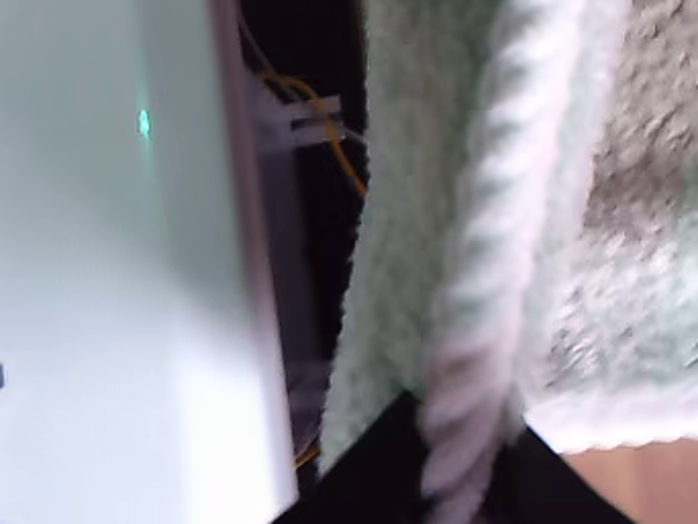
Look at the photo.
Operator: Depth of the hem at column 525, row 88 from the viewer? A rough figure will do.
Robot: 10 centimeters.
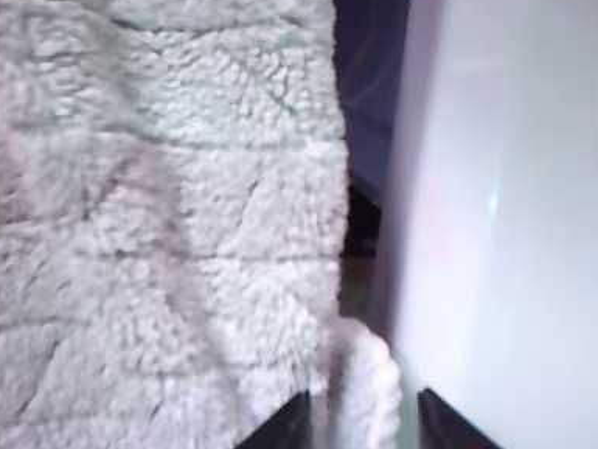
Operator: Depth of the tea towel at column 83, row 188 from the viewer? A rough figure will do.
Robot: 14 centimeters.
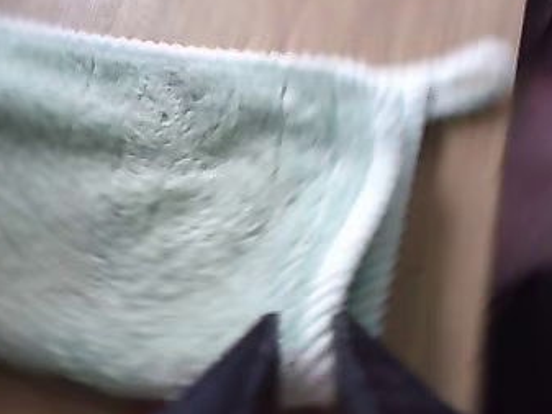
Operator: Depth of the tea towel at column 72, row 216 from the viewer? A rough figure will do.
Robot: 27 centimeters.
